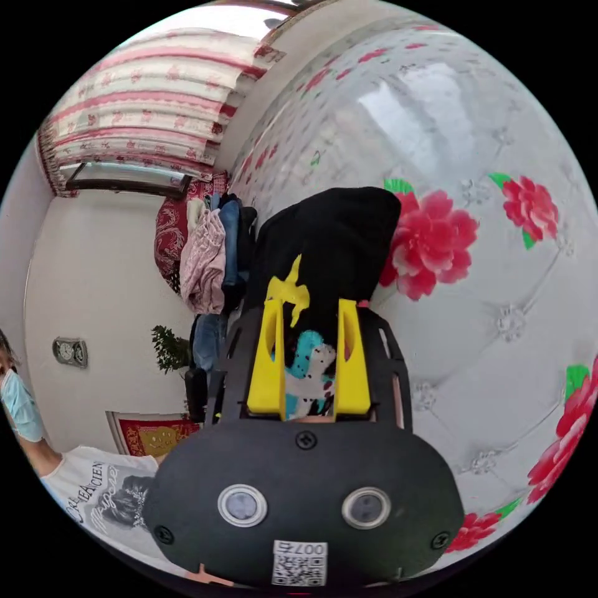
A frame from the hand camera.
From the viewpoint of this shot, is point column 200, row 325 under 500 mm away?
no

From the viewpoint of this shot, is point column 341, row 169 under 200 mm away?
no

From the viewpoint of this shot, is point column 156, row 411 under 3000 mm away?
yes

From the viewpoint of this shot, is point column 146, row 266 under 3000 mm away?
yes

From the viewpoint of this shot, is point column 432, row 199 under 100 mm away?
no

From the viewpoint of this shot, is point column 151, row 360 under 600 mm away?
no

